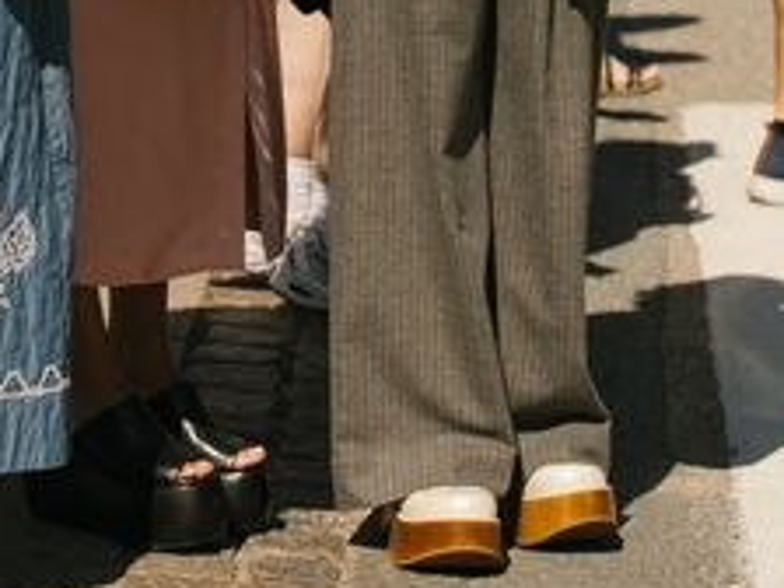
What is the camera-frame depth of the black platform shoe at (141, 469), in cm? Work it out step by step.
Edge pixels: (28, 495), (226, 496)
Real span parallel to the image plane ≈ 24.9 cm
Apparent span = √((226 − 28)² + (496 − 495)²) = 198 px
Focal length ≈ 4010 px
Distance from the camera = focal length × real span / apparent span = 4010 × 24.9 / 198 = 504.3 cm
